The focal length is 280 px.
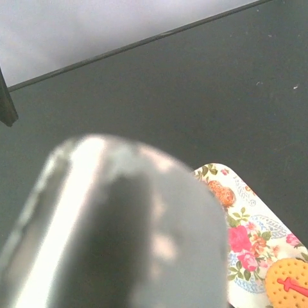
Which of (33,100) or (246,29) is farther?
(246,29)

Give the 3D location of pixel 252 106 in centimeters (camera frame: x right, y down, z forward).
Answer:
(12.6, -6.0, 35.4)

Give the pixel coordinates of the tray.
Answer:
(252,237)

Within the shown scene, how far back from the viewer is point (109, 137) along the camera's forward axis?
340 mm

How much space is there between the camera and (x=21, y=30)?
1.360 ft

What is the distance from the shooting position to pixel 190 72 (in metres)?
0.398

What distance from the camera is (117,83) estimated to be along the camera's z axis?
393mm

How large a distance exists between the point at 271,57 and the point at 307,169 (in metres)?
0.191

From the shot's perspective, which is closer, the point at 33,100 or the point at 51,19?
the point at 33,100

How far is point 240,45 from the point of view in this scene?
0.427 metres

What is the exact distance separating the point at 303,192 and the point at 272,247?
7.2 cm

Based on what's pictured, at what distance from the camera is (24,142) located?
13.51 inches

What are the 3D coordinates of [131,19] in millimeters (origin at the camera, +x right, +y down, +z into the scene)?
(-39, -233, 479)

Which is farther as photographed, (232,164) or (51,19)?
(51,19)

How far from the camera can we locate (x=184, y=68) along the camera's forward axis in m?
0.403

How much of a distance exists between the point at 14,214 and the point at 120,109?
176 millimetres

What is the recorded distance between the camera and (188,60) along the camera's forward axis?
16.27 inches

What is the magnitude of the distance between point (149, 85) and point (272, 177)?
202mm
